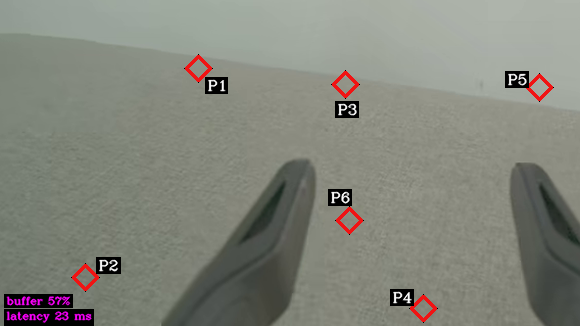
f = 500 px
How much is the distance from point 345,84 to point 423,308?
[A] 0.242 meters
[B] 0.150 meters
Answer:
A
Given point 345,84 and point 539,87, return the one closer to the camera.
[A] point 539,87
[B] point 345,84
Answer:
B
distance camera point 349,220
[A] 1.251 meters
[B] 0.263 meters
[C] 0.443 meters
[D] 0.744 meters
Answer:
B
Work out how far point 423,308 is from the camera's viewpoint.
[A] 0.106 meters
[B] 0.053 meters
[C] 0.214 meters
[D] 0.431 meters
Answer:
C
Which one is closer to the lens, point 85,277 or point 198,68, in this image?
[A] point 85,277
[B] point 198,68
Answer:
A
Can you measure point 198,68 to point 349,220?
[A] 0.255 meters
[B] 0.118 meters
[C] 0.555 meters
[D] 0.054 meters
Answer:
A
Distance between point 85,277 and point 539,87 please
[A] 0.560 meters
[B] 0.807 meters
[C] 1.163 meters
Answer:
A
